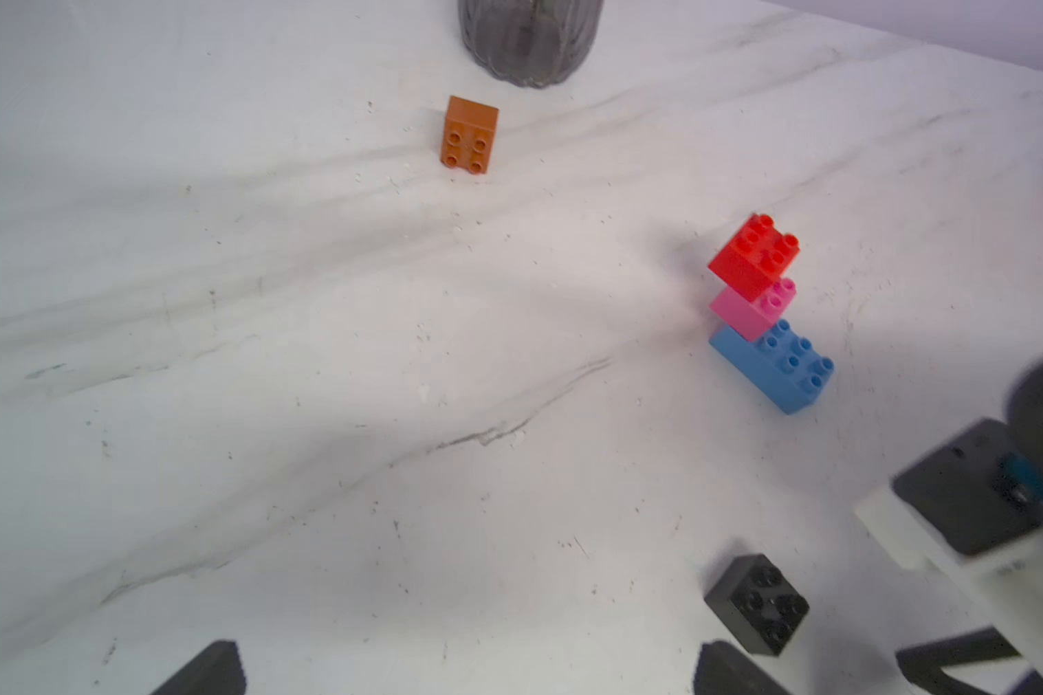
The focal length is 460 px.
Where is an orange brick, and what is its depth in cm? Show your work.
Pixel: (469, 118)
Edge pixels: (444, 130), (493, 141)
Apparent span = √((493 - 444)² + (141 - 130)²) = 50 px
Real span ≈ 3.1 cm
Distance = focal length × real span / apparent span = 460 × 3.1 / 50 = 28.5 cm
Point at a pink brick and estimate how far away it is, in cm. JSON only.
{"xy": [749, 316], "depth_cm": 26.1}
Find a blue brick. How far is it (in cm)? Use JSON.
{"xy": [782, 365], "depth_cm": 26.9}
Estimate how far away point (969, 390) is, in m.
0.315
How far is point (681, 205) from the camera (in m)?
0.330
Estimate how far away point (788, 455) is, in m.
0.272
